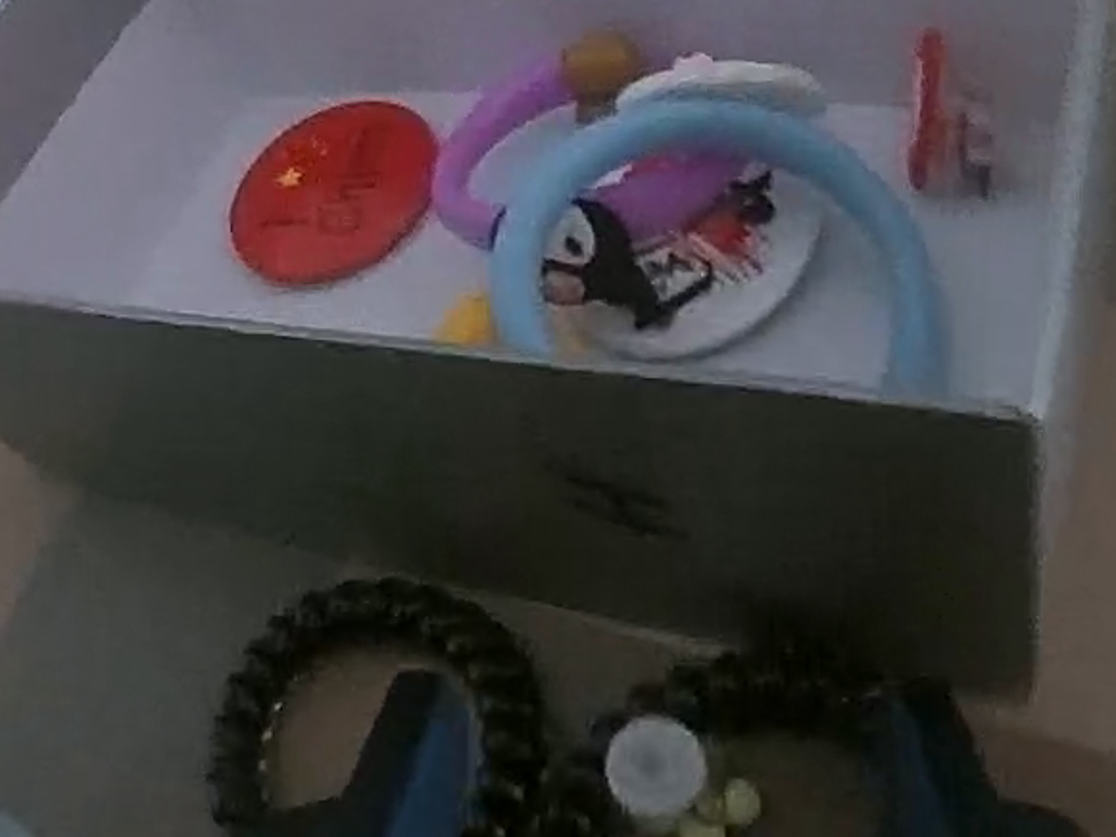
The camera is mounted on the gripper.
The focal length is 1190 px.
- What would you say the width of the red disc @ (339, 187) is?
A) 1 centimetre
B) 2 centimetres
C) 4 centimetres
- C
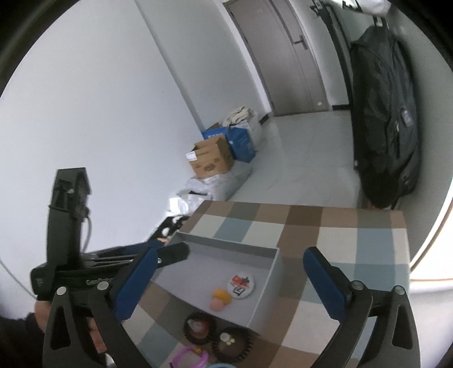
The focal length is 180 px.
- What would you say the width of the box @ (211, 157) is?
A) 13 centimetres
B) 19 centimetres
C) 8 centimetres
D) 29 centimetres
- D
